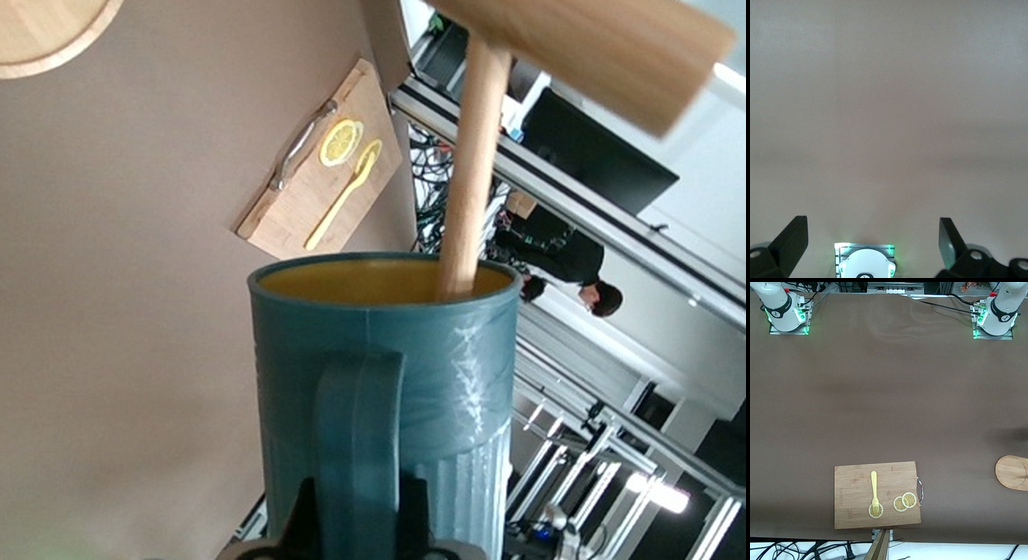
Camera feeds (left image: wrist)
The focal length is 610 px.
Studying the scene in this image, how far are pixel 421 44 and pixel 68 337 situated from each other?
548 millimetres

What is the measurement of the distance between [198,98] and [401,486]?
39.7cm

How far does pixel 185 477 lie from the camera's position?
1.07 m

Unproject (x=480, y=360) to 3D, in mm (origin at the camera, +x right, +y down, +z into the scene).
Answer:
(27, 21, 155)

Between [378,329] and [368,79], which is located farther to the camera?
[368,79]

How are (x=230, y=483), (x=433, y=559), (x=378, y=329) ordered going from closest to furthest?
1. (x=433, y=559)
2. (x=378, y=329)
3. (x=230, y=483)

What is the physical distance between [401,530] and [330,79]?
0.57 metres

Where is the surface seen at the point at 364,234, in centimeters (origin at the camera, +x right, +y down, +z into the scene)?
(-1.3, -8.3, 111.9)

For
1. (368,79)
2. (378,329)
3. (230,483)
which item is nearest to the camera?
(378,329)

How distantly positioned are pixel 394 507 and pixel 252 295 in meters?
0.07

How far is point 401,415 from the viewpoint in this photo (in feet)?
0.49

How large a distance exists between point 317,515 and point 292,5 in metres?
0.46

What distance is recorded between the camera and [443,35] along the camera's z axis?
31.61 inches

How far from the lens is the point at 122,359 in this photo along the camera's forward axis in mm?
620

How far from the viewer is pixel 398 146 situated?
92.4 cm

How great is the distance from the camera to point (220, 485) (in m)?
1.34

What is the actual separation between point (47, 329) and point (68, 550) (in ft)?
1.54

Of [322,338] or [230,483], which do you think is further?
[230,483]

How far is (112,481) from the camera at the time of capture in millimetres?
796

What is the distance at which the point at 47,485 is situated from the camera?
645 millimetres

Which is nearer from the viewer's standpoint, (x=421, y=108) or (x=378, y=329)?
(x=378, y=329)

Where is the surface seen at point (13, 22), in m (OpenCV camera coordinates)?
(-0.175, -0.125, 0.303)

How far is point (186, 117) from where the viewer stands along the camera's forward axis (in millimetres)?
475
